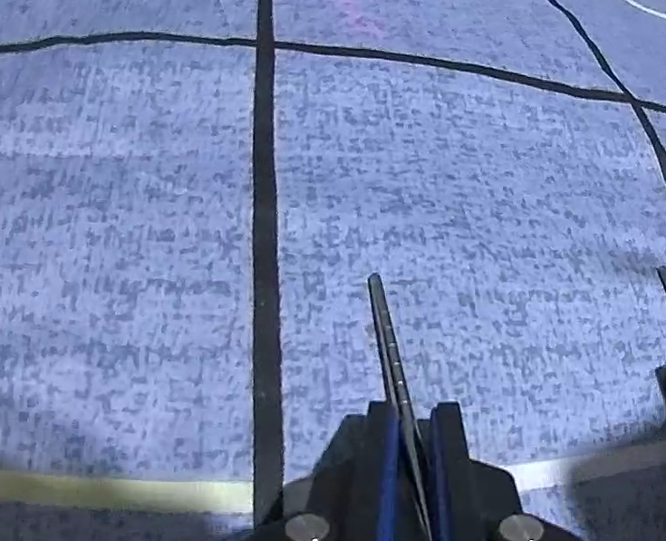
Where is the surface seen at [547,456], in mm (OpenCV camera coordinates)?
(52, 46, 125)

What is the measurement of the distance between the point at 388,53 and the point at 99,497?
0.603 feet

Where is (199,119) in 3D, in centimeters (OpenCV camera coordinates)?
(-4.3, -4.8, 17.0)

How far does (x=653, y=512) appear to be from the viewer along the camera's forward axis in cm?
11.8

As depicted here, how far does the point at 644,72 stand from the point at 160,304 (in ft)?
0.863

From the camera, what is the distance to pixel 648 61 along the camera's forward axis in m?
0.262

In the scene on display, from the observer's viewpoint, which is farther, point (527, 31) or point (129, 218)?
point (527, 31)

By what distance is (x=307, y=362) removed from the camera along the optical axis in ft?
0.428

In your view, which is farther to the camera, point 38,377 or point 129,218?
point 129,218

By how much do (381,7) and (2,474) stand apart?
229 millimetres

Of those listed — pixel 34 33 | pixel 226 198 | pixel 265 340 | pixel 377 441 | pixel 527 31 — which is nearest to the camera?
pixel 377 441

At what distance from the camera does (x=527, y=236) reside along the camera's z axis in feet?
0.545

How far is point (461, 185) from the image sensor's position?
0.572ft

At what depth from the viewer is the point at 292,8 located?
0.219 meters

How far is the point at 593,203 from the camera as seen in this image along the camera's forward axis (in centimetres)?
18.2

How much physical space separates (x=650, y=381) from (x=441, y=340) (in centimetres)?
6.6

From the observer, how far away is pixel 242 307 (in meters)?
0.136

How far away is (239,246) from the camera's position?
5.73 inches

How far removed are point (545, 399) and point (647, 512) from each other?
4.3 cm

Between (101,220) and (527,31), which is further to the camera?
(527,31)

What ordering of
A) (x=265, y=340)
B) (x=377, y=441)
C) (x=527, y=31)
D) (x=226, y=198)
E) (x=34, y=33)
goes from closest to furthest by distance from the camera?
(x=377, y=441) < (x=265, y=340) < (x=226, y=198) < (x=34, y=33) < (x=527, y=31)

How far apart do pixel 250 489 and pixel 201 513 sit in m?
0.012

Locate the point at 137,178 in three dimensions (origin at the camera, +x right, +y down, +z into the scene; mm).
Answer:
(-57, -26, 152)
